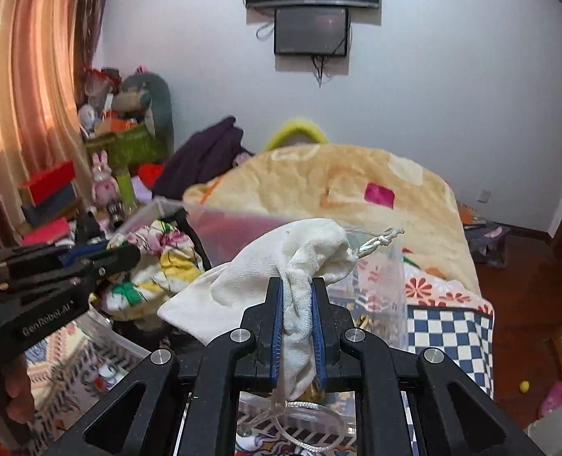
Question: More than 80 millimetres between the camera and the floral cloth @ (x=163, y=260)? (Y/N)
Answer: Y

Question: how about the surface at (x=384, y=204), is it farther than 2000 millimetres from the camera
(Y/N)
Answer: N

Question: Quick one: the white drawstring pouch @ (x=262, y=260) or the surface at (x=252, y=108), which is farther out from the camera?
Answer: The surface at (x=252, y=108)

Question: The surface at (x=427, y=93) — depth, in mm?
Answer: 1119 millimetres

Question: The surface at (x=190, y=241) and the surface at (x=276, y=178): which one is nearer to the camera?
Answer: The surface at (x=190, y=241)

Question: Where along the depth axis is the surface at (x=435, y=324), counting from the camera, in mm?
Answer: 203 millimetres

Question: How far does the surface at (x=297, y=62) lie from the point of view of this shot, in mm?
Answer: 1229 millimetres

